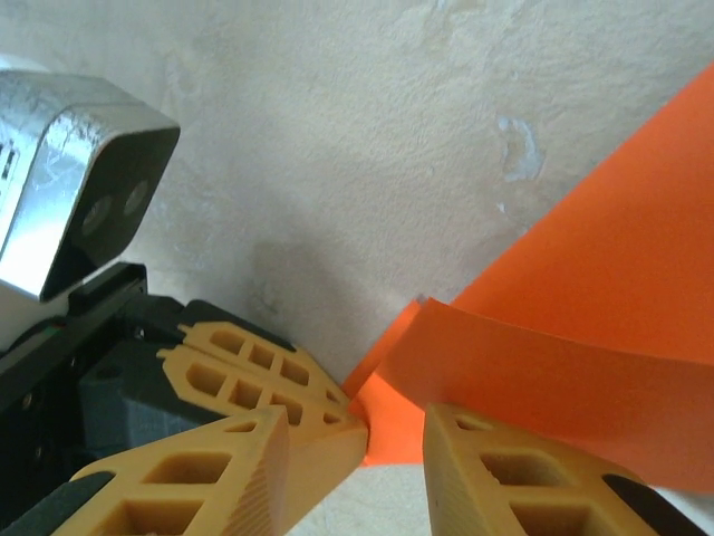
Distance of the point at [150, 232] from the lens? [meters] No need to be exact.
Roughly 0.22 m from the viewpoint.

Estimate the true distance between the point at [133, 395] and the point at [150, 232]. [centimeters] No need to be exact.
I'd say 14 cm.

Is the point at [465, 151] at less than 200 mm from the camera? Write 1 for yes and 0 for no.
1

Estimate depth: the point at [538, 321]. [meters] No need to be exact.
It's 0.10 m away.

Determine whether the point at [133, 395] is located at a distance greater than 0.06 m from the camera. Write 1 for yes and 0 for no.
1

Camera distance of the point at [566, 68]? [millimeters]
88 mm from the camera.

